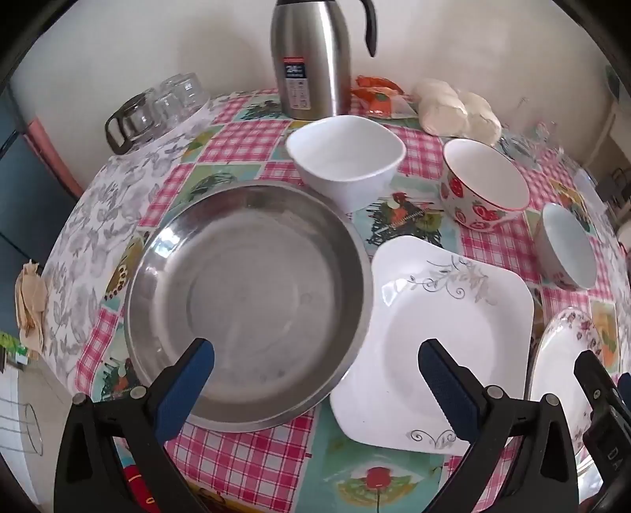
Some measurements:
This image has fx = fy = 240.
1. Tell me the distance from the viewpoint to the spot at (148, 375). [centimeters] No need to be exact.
16
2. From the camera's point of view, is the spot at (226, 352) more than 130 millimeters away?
Yep
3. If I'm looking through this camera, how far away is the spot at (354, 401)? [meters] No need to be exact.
0.15
